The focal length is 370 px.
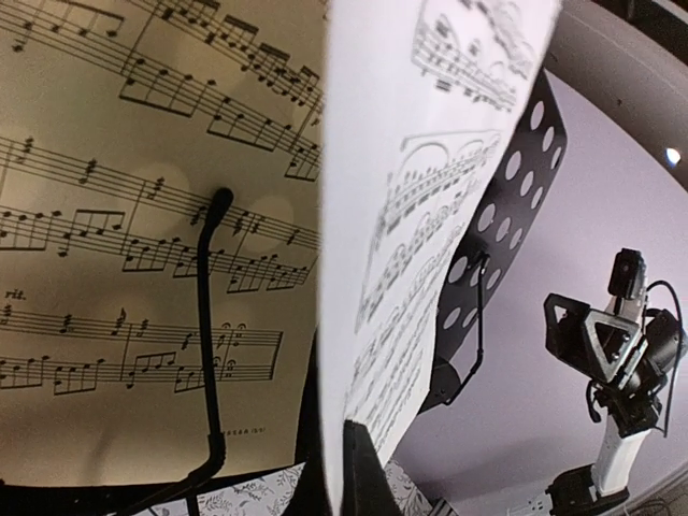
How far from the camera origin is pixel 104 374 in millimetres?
102

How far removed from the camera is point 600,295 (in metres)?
0.64

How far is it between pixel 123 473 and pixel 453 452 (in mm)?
882

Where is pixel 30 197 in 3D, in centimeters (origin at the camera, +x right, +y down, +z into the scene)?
(-7.7, -1.4, 6.7)

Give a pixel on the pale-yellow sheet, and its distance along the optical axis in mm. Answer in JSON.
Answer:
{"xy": [130, 214], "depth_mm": 91}

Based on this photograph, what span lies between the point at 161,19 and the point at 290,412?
0.17 metres

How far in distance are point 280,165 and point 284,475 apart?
687 millimetres

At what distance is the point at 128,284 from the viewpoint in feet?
0.33

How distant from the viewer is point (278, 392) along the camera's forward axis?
0.16m

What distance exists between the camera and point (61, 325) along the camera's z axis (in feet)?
0.28

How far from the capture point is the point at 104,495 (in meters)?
0.10

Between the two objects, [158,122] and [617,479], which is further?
[617,479]

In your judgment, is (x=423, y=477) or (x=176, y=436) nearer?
(x=176, y=436)

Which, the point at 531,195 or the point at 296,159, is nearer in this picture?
the point at 296,159

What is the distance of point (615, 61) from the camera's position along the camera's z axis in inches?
66.65

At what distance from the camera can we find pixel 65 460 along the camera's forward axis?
9.1cm

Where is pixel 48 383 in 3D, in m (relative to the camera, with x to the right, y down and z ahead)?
(-0.094, 0.042, 0.087)

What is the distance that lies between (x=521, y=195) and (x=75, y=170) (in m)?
0.29
